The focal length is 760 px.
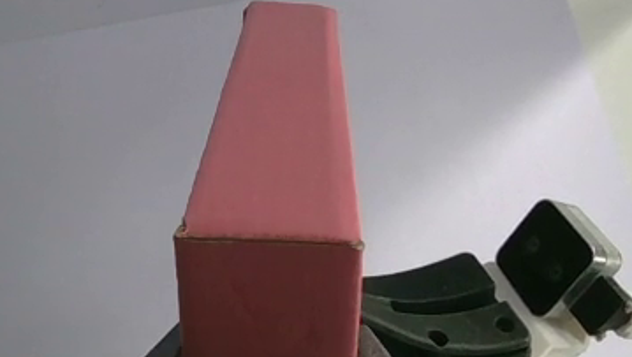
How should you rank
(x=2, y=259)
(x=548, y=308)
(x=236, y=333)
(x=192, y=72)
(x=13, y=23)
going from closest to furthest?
(x=236, y=333)
(x=548, y=308)
(x=2, y=259)
(x=13, y=23)
(x=192, y=72)

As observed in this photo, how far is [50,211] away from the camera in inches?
31.95

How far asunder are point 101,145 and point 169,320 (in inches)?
8.32

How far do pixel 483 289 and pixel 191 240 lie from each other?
235 millimetres

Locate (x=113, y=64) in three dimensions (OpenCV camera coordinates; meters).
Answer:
(-0.231, -0.129, 0.881)

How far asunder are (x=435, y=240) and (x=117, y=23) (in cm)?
44.8

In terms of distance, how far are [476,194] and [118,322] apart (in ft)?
1.45

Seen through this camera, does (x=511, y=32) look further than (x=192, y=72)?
Yes

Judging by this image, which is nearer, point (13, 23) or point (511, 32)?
point (13, 23)

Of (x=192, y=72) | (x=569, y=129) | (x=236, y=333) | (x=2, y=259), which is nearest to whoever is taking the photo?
(x=236, y=333)

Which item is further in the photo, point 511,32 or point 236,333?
point 511,32

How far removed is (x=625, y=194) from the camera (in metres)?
0.96

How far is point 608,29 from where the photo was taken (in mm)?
1107

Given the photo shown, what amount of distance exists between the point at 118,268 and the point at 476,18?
0.55m

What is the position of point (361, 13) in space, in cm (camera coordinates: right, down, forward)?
(5.7, -20.3, 96.6)

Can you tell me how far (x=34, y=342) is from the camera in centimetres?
76.3

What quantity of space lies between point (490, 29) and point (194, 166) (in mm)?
424

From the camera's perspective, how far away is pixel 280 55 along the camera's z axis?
16.2cm

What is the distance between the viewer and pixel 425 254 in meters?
0.88

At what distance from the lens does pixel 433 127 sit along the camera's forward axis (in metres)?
0.94

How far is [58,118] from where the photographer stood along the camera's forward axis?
2.782ft

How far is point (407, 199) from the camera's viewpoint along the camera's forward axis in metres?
0.90

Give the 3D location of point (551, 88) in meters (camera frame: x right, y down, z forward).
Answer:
(0.302, -0.113, 0.989)
